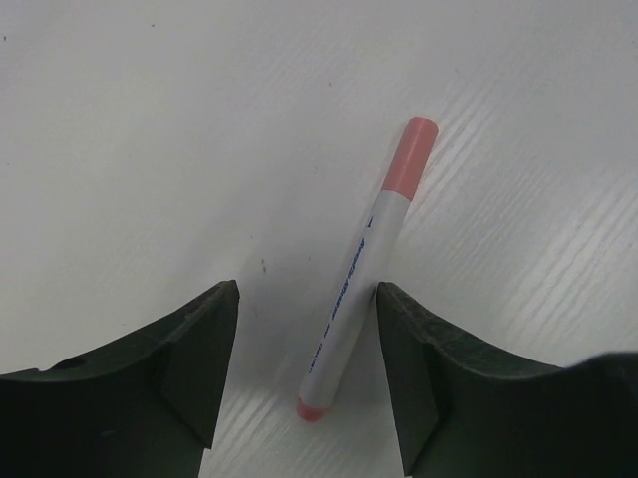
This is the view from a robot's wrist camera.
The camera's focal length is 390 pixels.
<question>At what distance from the camera does pixel (200,448) appear (mm)? Use a full sentence.</question>
<answer>From the viewpoint of this photo, pixel (200,448) is 108 mm away.</answer>
<question>Could you estimate how far pixel (492,135) is from the camera (mm)? Use a full sentence.</question>
<answer>The distance from the camera to pixel (492,135) comes out to 148 mm.</answer>
<question>Let me know the depth of pixel (384,174). Give it in mm. Use a full sentence.</question>
<answer>Looking through the camera, pixel (384,174) is about 151 mm away.</answer>
<question>How much distance separates the camera from pixel (437,30) (mm)? Use a full sentence.</question>
<answer>From the viewpoint of this photo, pixel (437,30) is 150 mm away.</answer>
